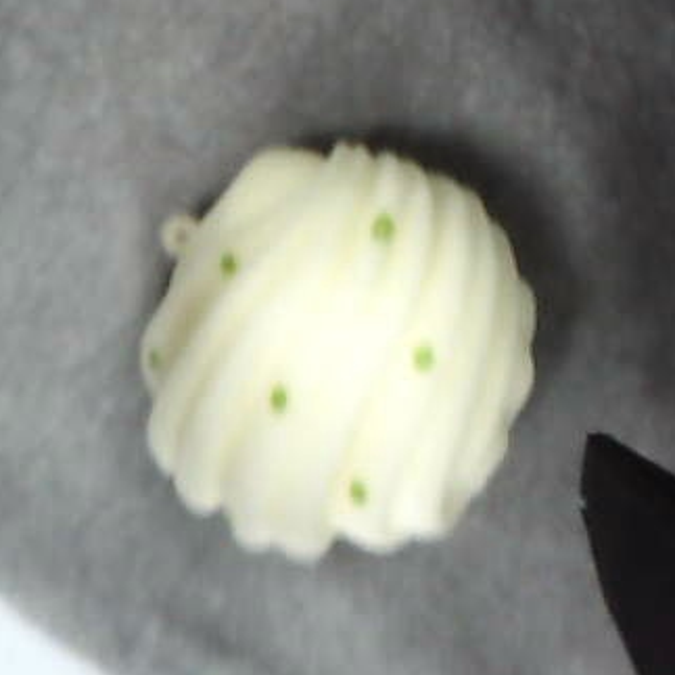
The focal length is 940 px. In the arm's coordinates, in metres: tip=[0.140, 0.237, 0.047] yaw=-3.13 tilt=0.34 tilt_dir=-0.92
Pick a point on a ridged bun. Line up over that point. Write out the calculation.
Ridged bun: pixel (341, 352)
Where the gripper would land: (279, 466)
Offset right in the image ~ 0.008 m
Offset up in the image ~ 0.016 m
Image right, in the arm's axes = (cos(yaw), sin(yaw)) = (cos(-3.13), sin(-3.13)) = (-1.000, -0.012)
Image up, in the arm's axes = (-sin(yaw), cos(yaw)) = (0.012, -1.000)
Move = offset right * image right + offset up * image up = 0.008 * (-1.000, -0.012) + 0.016 * (0.012, -1.000) = (-0.008, -0.016) m
Goal = tip + move = (0.140, 0.237) + (-0.008, -0.016) = (0.132, 0.221) m
Length of the move = sqrt((-0.008)**2 + (-0.016)**2) = 0.018 m
Lined up before moving (within 0.02 m)? 0.018 < 0.02, so yes
